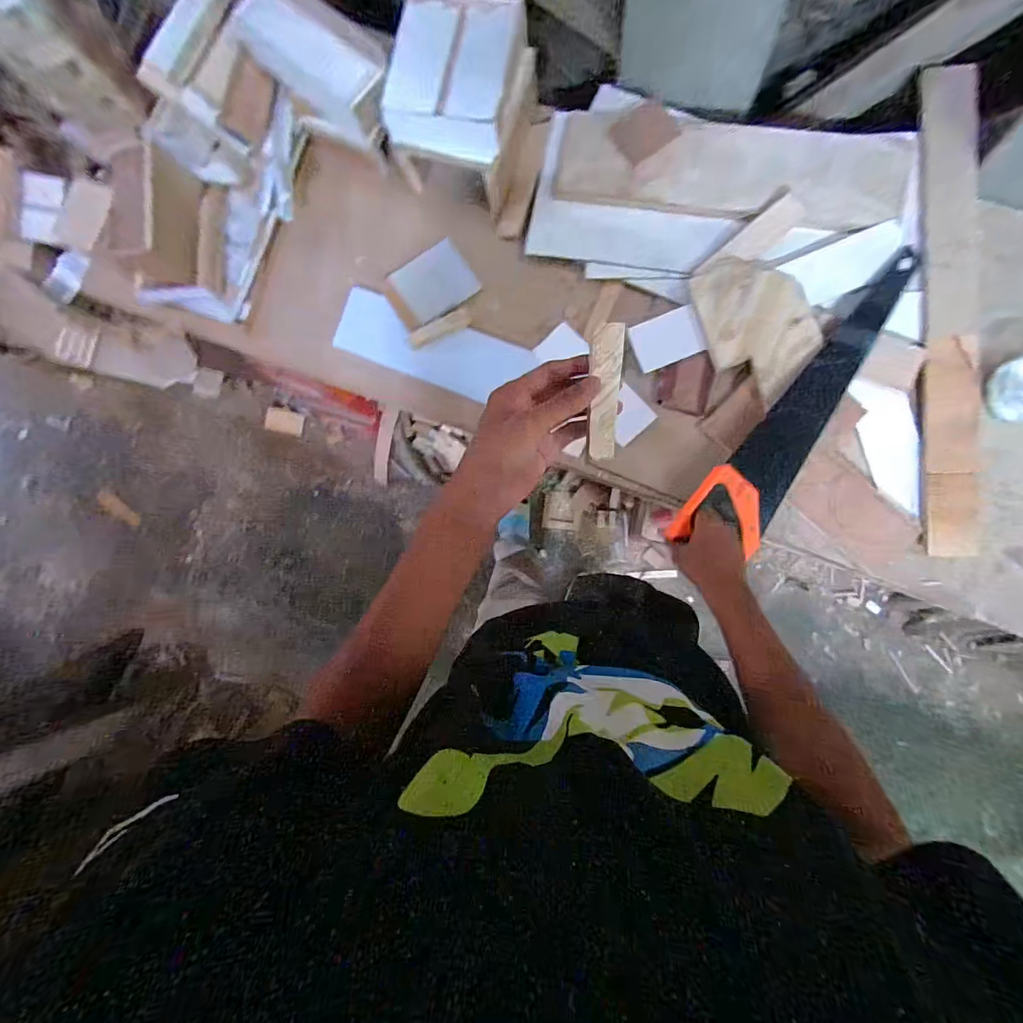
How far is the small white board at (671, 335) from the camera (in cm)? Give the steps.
Edges: (632, 353), (700, 325)
Physical span ≈ 10.7 cm
Span in pixels = √((700 − 632)² + (353 − 325)²) = 74 px
Focal length ≈ 460 px
Distance from the camera = focal length × physical span / span in pixels = 460 × 10.7 / 74 = 66.5 cm
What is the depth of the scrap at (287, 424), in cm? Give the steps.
Edges: (264, 417), (304, 426)
Physical span ≈ 14.3 cm
Span in pixels = √((304 − 264)² + (426 − 417)²) = 41 px
Distance from the camera = focal length × physical span / span in pixels = 460 × 14.3 / 41 = 160.4 cm
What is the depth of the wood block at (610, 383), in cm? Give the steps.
Edges: (608, 322), (598, 461)
Physical span ≈ 10.5 cm
Span in pixels = √((608 − 598)² + (461 − 322)²) = 139 px
Distance from the camera = focal length × physical span / span in pixels = 460 × 10.5 / 139 = 34.7 cm
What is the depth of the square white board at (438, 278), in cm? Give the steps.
Edges: (398, 309), (470, 265)
Physical span ≈ 13.1 cm
Span in pixels = √((470 − 398)² + (309 − 265)²) = 84 px
Distance from the camera = focal length × physical span / span in pixels = 460 × 13.1 / 84 = 71.7 cm
